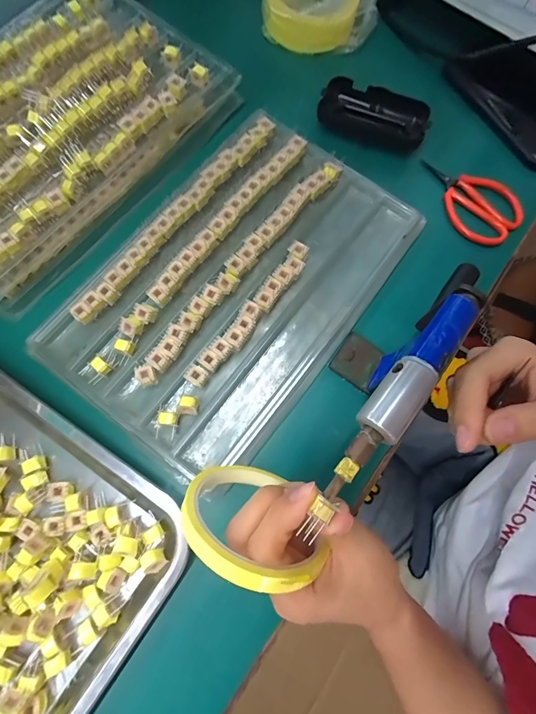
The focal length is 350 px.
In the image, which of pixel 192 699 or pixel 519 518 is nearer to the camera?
pixel 519 518

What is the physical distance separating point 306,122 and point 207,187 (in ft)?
0.486

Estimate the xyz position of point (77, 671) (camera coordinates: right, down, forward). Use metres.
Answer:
(-0.139, 0.230, 0.252)

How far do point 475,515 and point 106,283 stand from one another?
17.00 inches

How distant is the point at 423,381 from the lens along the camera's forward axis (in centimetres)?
18.7

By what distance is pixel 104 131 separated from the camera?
1.123ft

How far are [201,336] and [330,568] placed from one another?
20.3 centimetres

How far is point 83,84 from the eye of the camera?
0.337m

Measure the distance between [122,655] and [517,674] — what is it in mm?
268

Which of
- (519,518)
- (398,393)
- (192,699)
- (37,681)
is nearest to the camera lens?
(398,393)

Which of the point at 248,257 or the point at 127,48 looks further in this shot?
the point at 127,48

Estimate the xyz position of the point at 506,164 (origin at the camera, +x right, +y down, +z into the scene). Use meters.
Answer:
(0.270, -0.218, 0.403)

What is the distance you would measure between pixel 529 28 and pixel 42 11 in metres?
0.481

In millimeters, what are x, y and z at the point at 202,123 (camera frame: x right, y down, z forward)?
(-71, -253, 389)

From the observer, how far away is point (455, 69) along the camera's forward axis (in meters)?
0.397

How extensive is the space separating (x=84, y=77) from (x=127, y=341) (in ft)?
0.844

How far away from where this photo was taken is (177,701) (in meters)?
0.489

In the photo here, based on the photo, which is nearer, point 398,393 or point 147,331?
point 398,393

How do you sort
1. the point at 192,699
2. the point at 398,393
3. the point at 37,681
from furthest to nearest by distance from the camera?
the point at 192,699
the point at 37,681
the point at 398,393

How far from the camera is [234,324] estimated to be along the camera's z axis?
298 mm

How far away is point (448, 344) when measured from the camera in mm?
193

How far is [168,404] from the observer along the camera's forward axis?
0.980 ft

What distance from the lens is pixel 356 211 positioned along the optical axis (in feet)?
1.165
